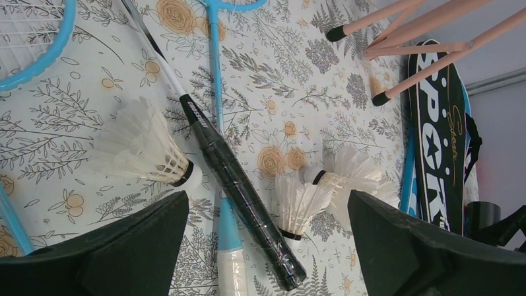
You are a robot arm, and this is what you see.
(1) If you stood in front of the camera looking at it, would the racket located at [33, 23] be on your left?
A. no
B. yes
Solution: A
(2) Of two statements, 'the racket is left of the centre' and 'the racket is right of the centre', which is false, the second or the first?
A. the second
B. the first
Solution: A
